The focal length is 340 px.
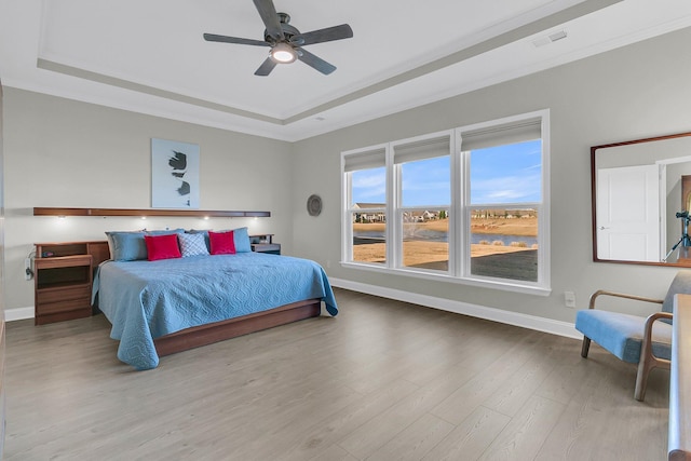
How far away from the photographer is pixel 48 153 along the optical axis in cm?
408

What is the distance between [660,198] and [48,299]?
20.0 feet

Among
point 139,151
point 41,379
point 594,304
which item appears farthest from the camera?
point 139,151

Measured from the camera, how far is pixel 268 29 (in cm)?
270

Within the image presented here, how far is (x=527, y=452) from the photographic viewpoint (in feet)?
5.74

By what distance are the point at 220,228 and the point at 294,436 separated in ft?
14.1

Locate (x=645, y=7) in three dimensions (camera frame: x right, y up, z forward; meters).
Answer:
(2.26, 1.69, 2.55)

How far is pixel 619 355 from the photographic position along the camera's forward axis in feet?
7.59

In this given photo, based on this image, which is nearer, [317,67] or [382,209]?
[317,67]

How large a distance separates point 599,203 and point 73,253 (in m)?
5.89

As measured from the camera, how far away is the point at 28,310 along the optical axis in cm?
398

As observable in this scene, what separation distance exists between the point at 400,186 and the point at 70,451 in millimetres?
4286

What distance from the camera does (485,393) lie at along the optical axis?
230 cm

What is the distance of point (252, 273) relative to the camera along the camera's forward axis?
138 inches

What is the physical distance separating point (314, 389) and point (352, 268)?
10.5 feet

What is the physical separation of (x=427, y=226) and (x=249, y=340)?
2728 mm

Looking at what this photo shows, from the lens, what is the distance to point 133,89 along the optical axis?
4.18 m

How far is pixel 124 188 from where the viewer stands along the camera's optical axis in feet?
15.2

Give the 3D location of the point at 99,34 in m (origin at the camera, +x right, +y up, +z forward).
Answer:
(-2.33, 1.86, 3.21)

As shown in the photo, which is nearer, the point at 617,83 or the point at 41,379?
the point at 41,379

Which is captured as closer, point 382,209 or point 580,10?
point 580,10

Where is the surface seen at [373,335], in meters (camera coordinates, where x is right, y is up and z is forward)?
(0.28, -1.06, 3.44)

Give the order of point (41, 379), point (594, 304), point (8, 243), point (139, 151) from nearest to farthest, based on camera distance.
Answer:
point (41, 379) < point (594, 304) < point (8, 243) < point (139, 151)
